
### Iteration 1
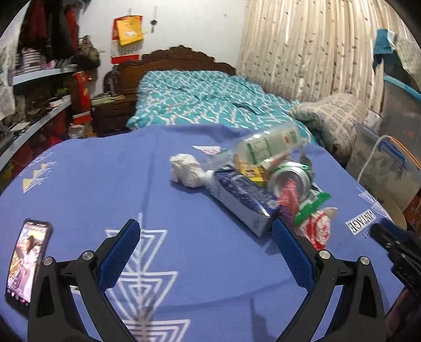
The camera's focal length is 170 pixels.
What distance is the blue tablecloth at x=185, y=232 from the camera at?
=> 210 millimetres, roughly.
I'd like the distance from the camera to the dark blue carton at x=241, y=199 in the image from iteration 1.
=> Looks like 218 millimetres.
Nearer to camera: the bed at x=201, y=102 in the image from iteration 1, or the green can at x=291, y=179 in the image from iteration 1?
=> The green can is in front.

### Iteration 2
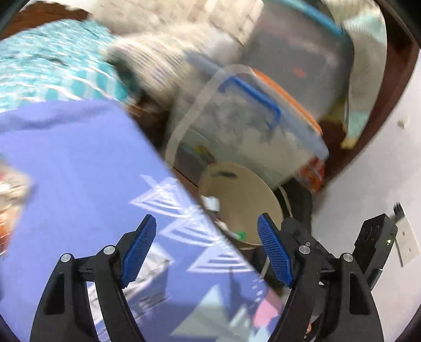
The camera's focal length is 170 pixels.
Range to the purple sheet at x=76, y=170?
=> 198 millimetres, roughly.
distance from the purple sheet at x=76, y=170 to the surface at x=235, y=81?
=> It's about 349 millimetres.
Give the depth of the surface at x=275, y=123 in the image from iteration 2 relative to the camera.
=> It's about 351 millimetres away.

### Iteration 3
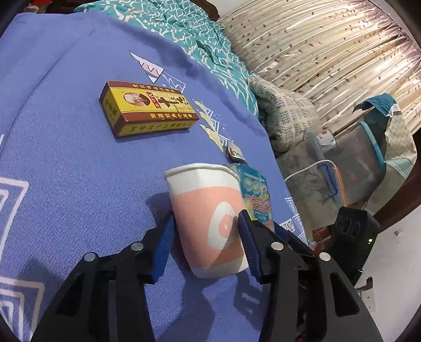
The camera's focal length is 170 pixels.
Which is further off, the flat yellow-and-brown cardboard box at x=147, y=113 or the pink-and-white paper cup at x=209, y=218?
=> The flat yellow-and-brown cardboard box, I'd say.
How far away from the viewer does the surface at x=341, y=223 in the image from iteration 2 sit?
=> Close to 660 millimetres.
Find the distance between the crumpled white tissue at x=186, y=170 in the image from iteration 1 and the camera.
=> 273 millimetres, roughly.
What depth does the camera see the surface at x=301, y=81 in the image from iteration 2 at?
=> The camera is 336 millimetres from the surface at x=301, y=81 in the image from iteration 2.
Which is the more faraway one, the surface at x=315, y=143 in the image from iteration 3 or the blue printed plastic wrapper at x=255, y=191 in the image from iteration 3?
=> The surface at x=315, y=143 in the image from iteration 3, it's more distant.
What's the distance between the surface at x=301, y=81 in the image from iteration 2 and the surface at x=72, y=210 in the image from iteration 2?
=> roughly 533 millimetres
